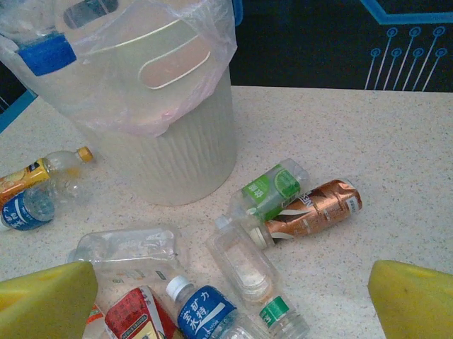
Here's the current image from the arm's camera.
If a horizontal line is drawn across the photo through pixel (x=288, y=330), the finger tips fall above it.
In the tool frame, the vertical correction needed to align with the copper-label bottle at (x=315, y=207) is 6 inches down.
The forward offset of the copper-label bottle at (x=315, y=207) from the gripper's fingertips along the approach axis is 10 inches.
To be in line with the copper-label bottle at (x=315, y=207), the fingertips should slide 5 inches right.
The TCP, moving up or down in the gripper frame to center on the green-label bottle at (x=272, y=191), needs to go 5 inches down.
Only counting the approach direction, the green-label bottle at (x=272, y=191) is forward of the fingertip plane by 11 inches.
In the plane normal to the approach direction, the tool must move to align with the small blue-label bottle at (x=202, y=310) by 1 inch left and 8 inches down.
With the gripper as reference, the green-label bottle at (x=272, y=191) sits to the right.
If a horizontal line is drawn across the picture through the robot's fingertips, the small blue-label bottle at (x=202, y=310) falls below it.
